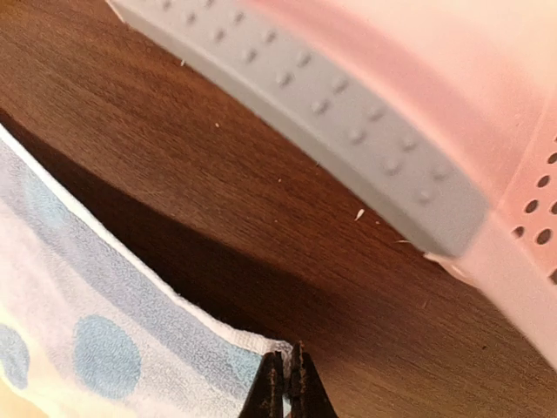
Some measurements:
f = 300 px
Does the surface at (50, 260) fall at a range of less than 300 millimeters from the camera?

yes

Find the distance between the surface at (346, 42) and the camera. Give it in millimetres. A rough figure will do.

120

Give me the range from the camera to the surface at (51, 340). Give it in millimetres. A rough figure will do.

118

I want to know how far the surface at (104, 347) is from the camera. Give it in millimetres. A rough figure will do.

118

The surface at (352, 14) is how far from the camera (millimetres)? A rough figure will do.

120

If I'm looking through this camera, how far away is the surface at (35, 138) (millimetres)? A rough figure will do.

124

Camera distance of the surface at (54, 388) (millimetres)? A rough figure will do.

115

